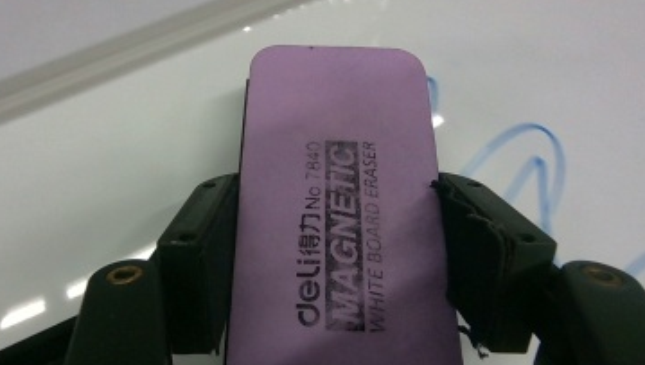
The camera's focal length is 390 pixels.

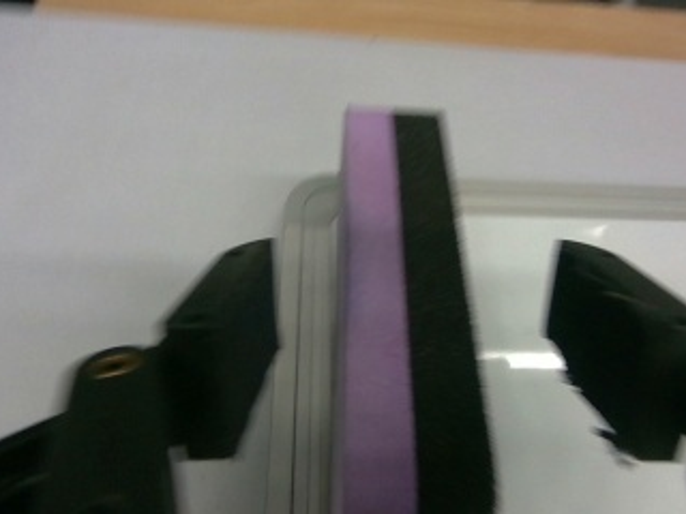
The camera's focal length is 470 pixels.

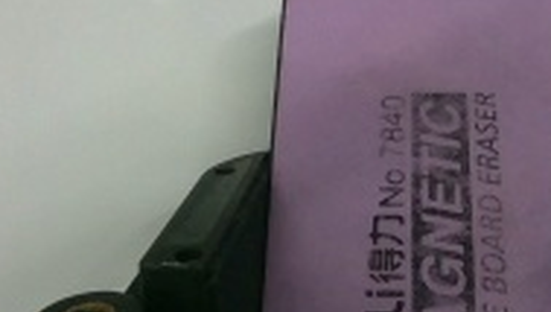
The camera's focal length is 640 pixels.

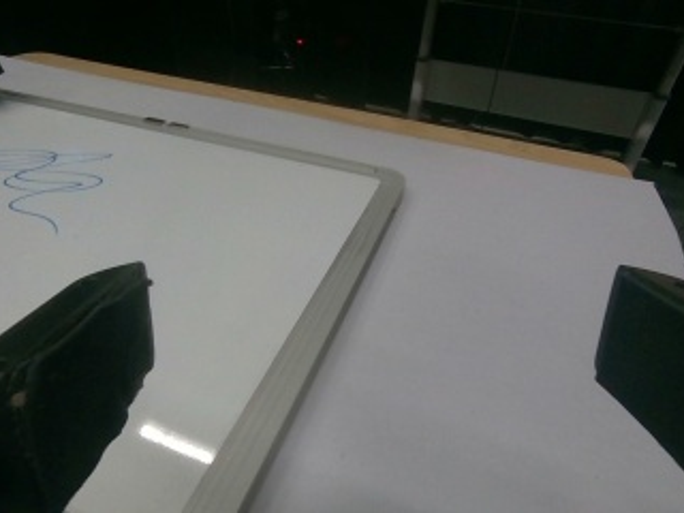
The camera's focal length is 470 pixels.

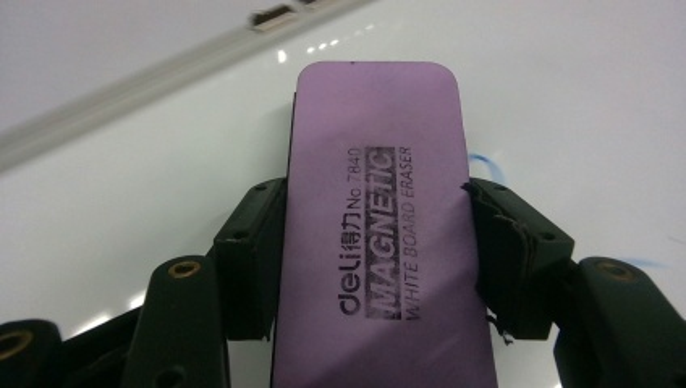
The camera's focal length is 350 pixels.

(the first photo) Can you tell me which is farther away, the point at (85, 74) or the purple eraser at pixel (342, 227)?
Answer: point at (85, 74)
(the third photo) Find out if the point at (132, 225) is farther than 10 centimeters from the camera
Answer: yes
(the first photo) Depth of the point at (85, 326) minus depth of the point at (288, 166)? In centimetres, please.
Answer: -3.9
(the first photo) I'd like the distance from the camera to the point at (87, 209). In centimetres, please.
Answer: 11.9
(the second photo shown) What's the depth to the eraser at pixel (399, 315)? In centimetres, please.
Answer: 9.7
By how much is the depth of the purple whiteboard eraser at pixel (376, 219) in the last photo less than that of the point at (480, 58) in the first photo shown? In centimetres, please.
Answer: 6.9
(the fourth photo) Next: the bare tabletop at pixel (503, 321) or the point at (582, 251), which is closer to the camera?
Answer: bare tabletop at pixel (503, 321)
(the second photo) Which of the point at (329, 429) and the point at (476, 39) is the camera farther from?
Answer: point at (476, 39)
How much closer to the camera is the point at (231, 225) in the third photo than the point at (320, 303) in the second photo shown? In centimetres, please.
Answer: 7.7
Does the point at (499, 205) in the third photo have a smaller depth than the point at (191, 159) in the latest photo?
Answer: yes
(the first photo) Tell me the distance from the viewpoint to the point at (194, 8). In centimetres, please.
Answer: 15.3
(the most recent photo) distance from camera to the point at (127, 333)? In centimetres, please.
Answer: 6.2
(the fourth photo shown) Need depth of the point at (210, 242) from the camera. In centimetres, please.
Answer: 26.9
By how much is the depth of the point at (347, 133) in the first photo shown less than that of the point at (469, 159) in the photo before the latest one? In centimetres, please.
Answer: 31.8
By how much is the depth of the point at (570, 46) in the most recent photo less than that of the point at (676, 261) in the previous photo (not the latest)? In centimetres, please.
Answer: 14.9
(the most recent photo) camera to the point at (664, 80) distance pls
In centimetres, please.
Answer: 14.5
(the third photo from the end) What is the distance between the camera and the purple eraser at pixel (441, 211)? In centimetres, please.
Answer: 8.2
